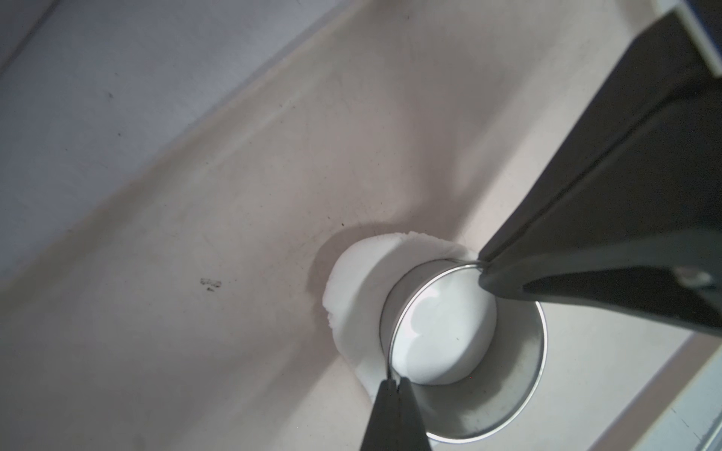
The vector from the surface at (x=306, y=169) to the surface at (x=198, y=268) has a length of 6 cm.
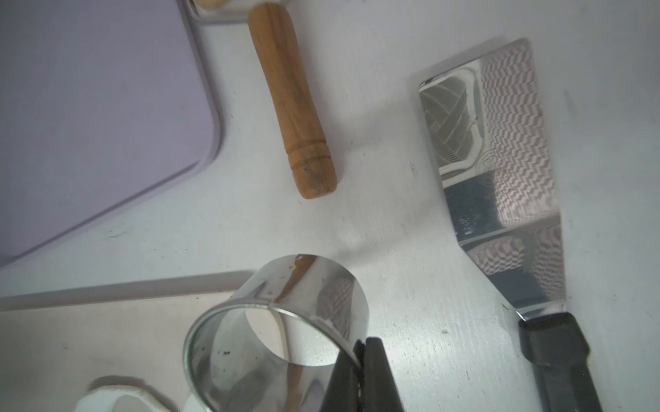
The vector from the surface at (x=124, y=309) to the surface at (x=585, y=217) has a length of 36 cm.
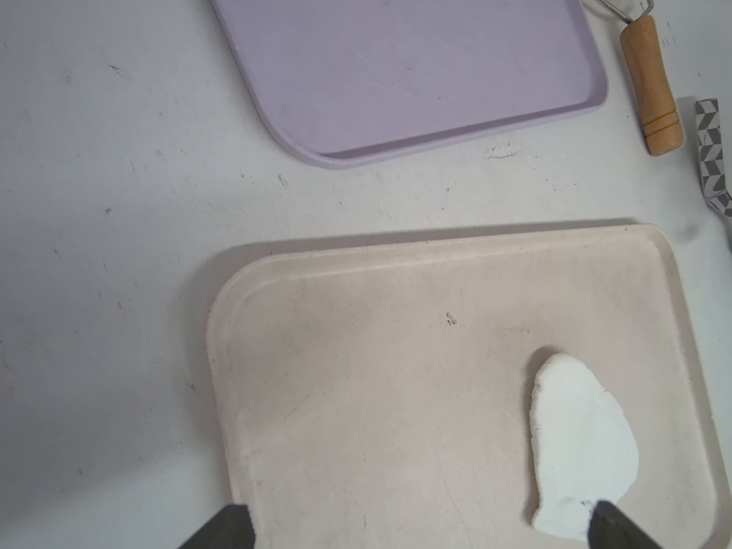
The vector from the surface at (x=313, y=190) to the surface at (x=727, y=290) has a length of 46 cm.
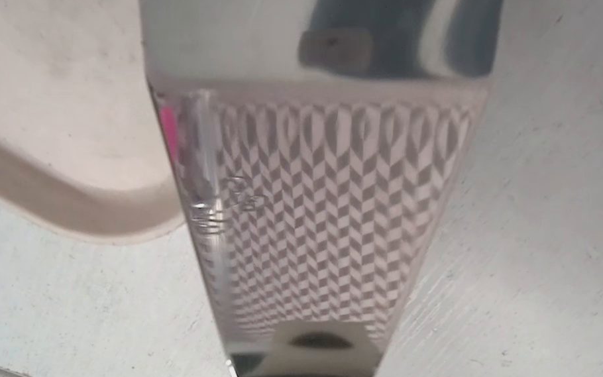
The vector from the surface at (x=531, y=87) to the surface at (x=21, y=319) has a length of 17 cm.
